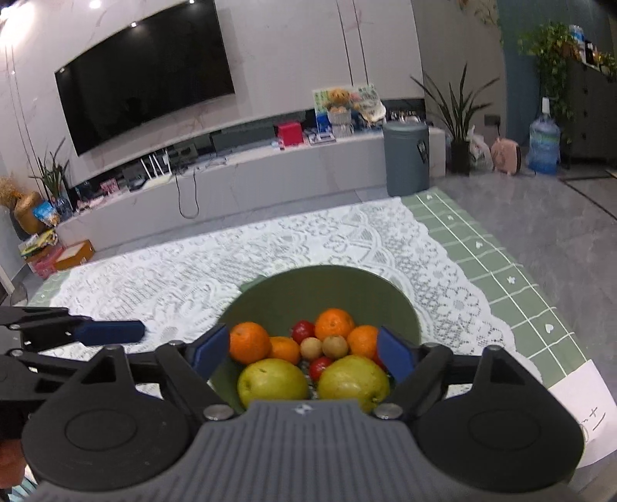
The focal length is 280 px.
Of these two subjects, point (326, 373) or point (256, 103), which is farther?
point (256, 103)

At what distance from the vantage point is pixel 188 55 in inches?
49.96

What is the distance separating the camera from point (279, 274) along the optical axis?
32.9 centimetres

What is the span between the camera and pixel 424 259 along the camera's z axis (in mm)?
431

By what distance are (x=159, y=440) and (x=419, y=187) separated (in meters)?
1.609

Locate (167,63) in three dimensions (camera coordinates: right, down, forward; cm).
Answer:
(-80.5, -115.8, 127.0)

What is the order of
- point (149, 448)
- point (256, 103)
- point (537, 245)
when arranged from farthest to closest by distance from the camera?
point (256, 103) → point (537, 245) → point (149, 448)

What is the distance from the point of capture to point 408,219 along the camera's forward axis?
53.4 centimetres

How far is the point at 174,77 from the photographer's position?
4.375ft

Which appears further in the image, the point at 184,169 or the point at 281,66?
the point at 184,169

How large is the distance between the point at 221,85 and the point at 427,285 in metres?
1.605

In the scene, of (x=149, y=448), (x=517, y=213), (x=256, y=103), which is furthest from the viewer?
(x=256, y=103)

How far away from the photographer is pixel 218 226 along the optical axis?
1.636 m

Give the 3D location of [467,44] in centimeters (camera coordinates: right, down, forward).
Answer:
(113.6, -149.7, 134.4)

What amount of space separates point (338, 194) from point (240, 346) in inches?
59.72

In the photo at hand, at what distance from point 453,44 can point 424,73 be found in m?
0.350

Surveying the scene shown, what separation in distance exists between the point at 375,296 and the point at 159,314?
1.134ft

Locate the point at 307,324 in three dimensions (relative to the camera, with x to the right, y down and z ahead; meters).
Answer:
(0.004, 0.075, 0.332)

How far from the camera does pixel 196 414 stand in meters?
0.054

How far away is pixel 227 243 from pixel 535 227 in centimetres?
143.5

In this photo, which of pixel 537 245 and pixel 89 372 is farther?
pixel 537 245

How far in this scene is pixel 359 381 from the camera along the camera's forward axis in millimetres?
224

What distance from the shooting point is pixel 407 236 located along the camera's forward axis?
0.489 m
